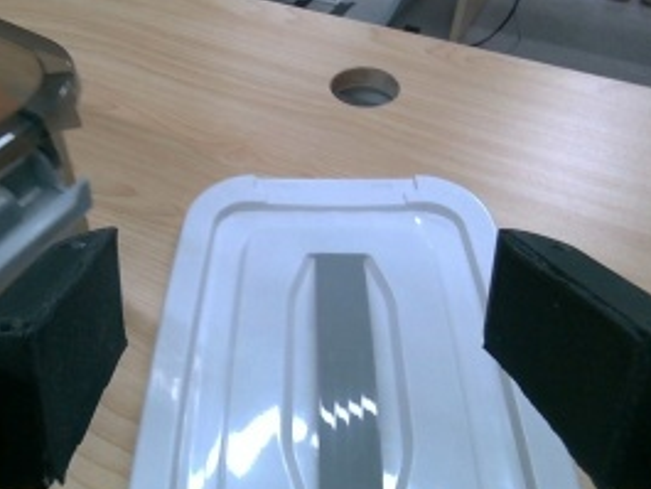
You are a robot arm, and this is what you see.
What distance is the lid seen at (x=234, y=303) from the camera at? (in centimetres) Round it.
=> 26 centimetres.
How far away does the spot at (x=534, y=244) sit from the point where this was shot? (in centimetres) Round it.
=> 9 centimetres.
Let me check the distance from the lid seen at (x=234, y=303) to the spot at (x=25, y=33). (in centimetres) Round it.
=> 15 centimetres.
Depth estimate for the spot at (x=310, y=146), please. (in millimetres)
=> 346 millimetres.
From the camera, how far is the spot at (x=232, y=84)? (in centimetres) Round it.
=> 39 centimetres.
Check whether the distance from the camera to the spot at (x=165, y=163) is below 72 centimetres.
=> Yes.
